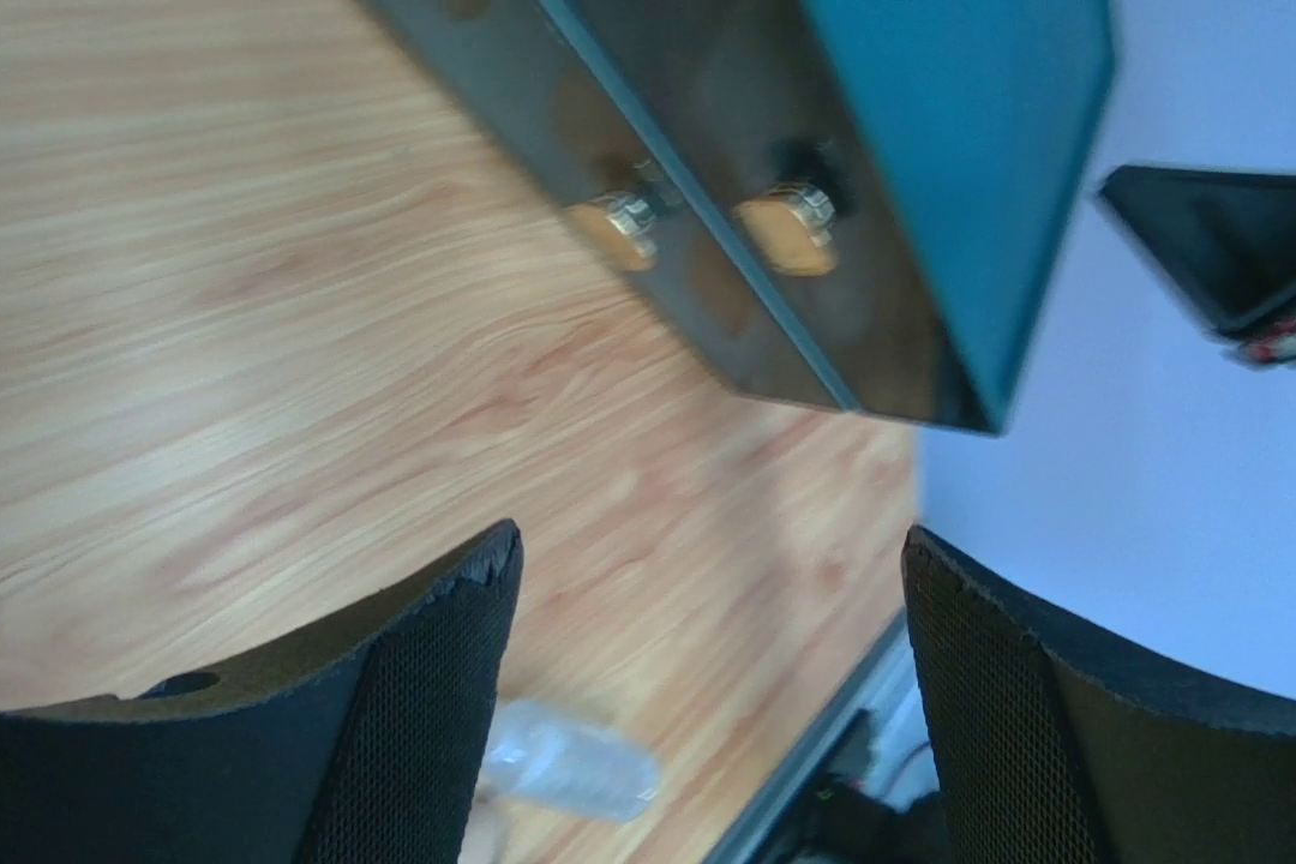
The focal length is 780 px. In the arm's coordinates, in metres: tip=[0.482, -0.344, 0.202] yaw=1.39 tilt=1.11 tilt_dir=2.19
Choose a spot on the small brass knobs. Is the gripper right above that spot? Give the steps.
Small brass knobs: at (785, 213)
Spot straight below the gripper: (258, 434)
Gap right in the picture: about 0.105 m
Gap up in the picture: about 0.072 m
Picture right, in the arm's axes = (cos(yaw), sin(yaw)) = (cos(1.39), sin(1.39)) = (0.180, 0.984)
Picture up, in the arm's axes = (-sin(yaw), cos(yaw)) = (-0.984, 0.180)
Move = gap right * picture right + gap up * picture up = 0.105 * (0.180, 0.984) + 0.072 * (-0.984, 0.180) = (-0.052, 0.116) m
Target = tip + move = (0.482, -0.344) + (-0.052, 0.116) = (0.430, -0.228) m
Distance to move = sqrt((-0.052)^2 + 0.116^2) = 0.127 m
Lined up (within 0.02 m)? 0.127 >= 0.02, so no
